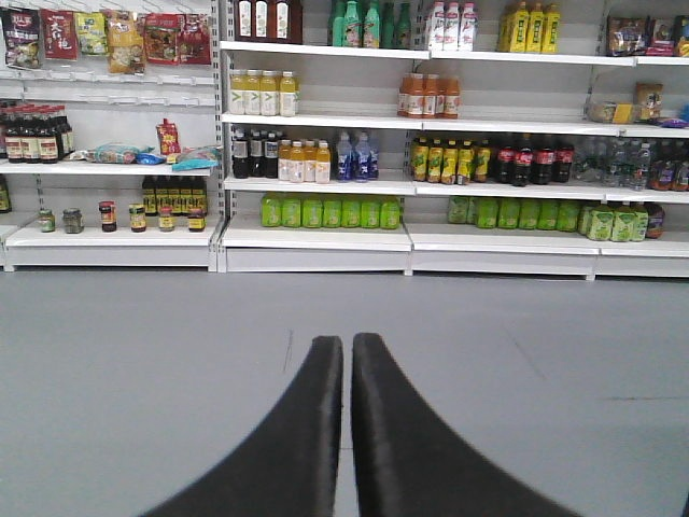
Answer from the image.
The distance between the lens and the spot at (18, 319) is 2.00 m.
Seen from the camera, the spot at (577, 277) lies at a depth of 2.56 m.
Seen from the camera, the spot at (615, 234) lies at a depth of 2.57 m.
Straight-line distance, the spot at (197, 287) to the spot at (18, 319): 0.66 m.
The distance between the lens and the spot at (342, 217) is 2.58 m.
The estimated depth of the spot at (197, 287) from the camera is 2.31 m.
